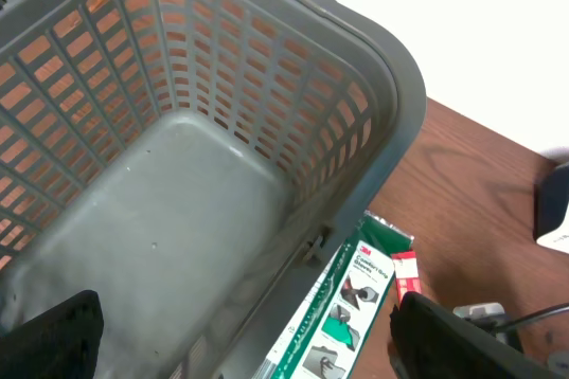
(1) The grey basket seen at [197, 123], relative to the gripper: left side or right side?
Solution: That's left.
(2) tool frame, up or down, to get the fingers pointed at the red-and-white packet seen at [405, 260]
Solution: You'd move down.
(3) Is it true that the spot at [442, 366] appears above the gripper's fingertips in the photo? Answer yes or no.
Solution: No.
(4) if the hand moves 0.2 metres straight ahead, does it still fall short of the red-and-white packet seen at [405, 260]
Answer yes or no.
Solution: yes
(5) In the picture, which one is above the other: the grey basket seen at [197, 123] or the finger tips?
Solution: In the picture, the grey basket seen at [197, 123] is above the finger tips.
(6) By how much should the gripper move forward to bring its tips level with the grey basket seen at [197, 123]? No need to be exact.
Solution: 0.42 metres or so.
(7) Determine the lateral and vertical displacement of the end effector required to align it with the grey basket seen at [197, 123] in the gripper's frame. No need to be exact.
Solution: You'd move 0.07 metres left and 0.06 metres down.
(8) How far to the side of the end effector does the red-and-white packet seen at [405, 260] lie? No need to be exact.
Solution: 0.21 metres right.
